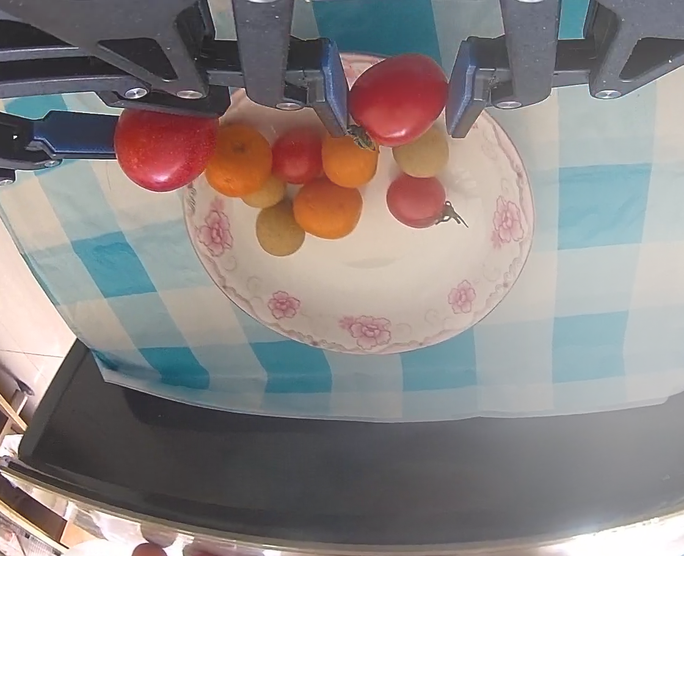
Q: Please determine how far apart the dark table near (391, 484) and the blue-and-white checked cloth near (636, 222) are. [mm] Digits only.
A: 229
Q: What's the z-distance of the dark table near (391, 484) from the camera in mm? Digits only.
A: 287
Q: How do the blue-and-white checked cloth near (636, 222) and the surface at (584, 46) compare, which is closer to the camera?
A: surface at (584, 46)
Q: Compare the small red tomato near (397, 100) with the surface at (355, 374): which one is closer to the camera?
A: small red tomato near (397, 100)
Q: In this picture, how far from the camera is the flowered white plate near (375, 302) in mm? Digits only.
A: 283
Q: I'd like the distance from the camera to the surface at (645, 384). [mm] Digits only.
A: 269
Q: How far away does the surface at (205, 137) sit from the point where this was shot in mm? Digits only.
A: 157
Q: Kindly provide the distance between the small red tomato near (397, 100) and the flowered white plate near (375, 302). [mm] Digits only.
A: 167
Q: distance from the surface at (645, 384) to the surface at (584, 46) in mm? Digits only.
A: 281
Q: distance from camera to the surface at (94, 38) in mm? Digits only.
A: 65
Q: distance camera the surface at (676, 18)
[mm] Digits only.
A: 51
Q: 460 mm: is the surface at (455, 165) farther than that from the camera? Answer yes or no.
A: no
